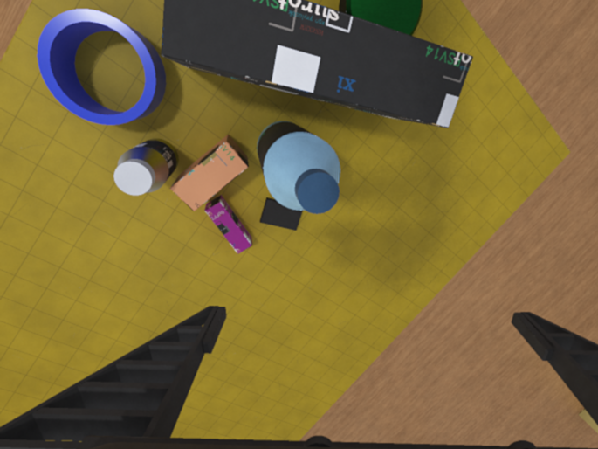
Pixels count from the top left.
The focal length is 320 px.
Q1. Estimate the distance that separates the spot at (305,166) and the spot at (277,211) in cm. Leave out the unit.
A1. 18.6

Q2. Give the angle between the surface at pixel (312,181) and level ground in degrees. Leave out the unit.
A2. 0

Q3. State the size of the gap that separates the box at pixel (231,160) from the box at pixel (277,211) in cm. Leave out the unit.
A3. 5.5

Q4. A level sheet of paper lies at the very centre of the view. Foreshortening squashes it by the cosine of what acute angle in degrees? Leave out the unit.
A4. 24

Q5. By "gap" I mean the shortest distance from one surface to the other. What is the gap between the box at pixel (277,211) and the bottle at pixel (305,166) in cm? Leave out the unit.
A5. 3.2

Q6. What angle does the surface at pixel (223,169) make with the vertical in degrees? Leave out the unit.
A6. 90

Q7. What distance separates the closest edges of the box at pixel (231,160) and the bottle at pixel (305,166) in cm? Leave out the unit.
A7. 1.2

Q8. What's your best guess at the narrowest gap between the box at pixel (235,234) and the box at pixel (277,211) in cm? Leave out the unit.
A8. 2.1

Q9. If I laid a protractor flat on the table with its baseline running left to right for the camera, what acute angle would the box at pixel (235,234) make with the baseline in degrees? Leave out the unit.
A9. 61

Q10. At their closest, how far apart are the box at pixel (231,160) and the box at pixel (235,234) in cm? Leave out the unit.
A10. 1.3

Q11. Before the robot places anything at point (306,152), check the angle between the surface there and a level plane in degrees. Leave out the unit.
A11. 63

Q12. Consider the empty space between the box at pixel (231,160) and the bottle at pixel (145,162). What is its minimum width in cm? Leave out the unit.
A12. 0.7

